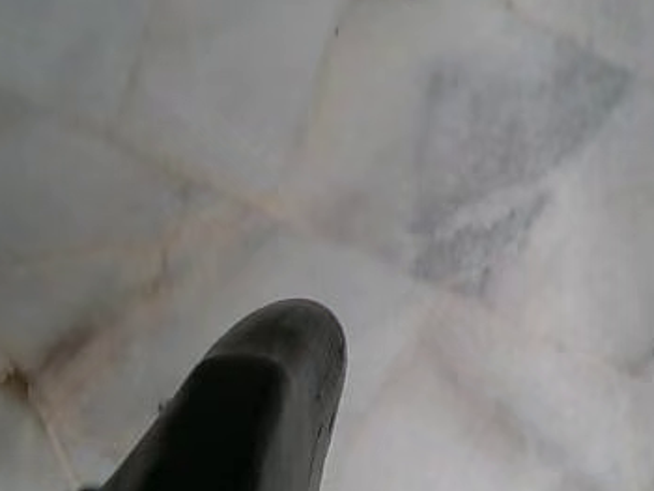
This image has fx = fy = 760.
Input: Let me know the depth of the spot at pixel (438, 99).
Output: Approximately 65.7 centimeters.
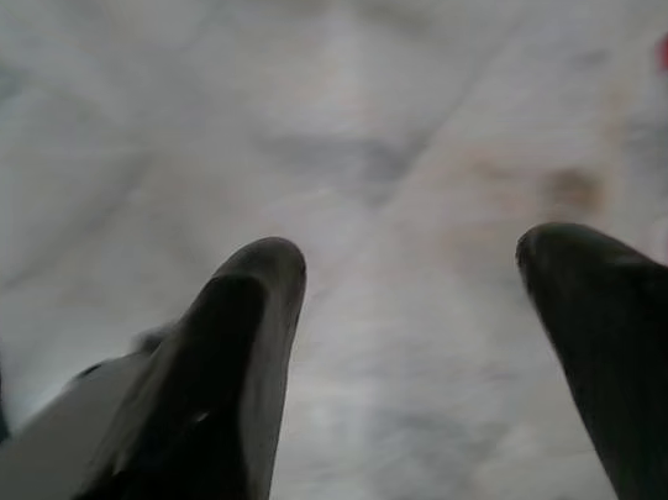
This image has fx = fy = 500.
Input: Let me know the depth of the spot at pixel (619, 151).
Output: Approximately 83.3 centimeters.
